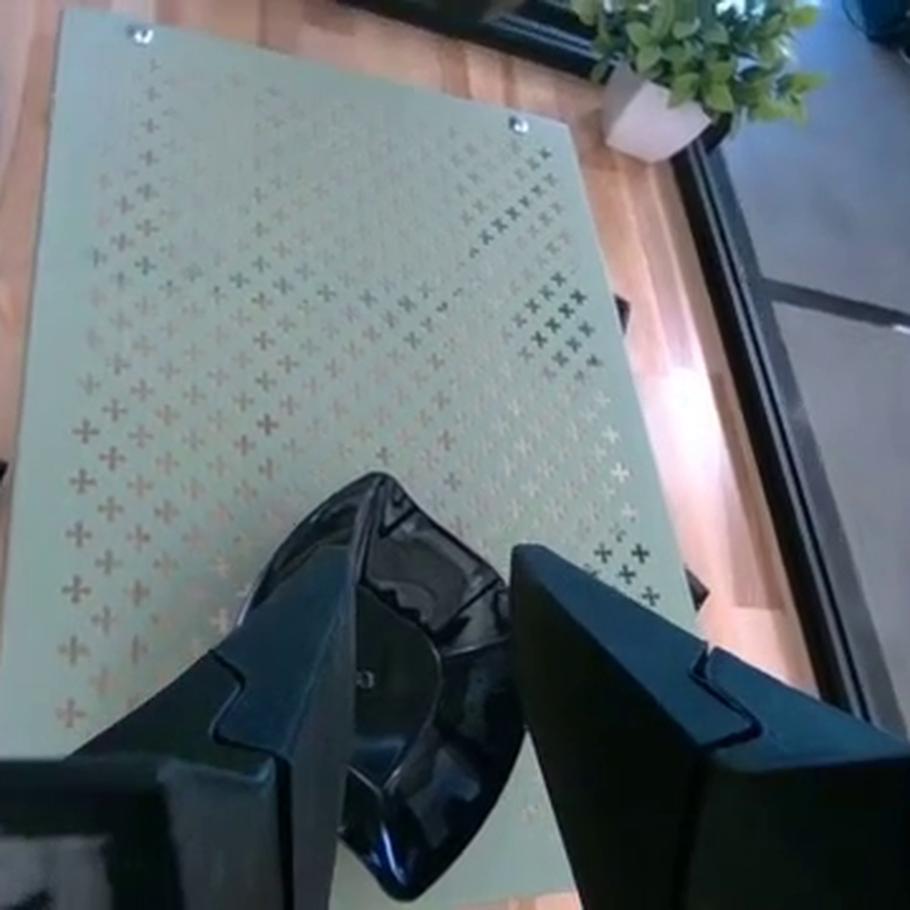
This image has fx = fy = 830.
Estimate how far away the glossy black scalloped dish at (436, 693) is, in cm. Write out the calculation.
Physical span ≈ 9.5 cm
Edges: (326, 500), (477, 829)
Span in the image = sqrt((477 - 326)^2 + (829 - 500)^2) = 362 px
Depth = focal length * physical span / span in the image = 830 * 9.5 / 362 = 21.8 cm
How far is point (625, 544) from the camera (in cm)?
29.8
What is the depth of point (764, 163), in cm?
238.7
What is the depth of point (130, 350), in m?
0.259
